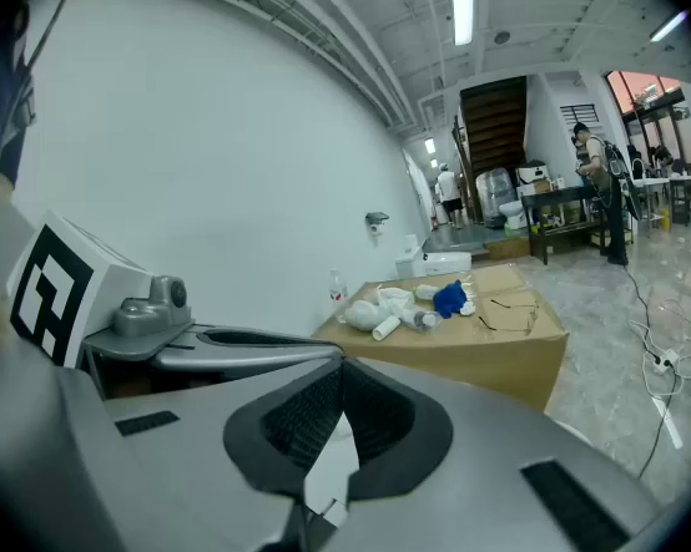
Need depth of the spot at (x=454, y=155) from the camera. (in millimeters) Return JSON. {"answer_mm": 4282}
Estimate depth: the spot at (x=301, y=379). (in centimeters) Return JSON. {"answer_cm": 8.3}
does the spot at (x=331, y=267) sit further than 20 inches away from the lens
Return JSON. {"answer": true}
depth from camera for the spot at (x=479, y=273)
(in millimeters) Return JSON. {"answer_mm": 765}
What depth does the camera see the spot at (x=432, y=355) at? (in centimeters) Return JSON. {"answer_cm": 45.7}
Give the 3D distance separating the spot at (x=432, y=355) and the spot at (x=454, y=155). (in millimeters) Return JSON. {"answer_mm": 5987}
